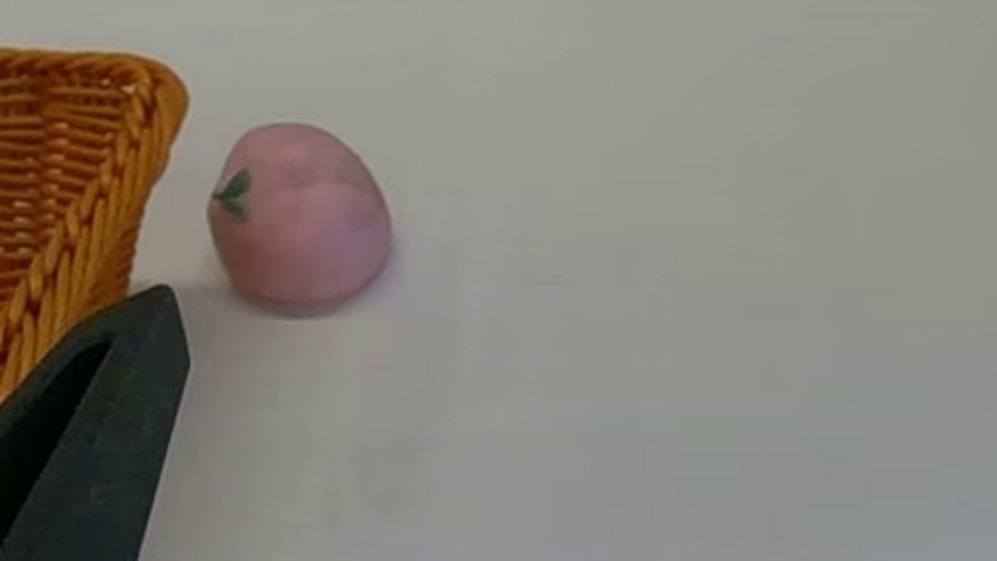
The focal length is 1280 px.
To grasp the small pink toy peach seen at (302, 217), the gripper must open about 0.057 meters.
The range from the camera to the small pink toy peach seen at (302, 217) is 0.410 meters.
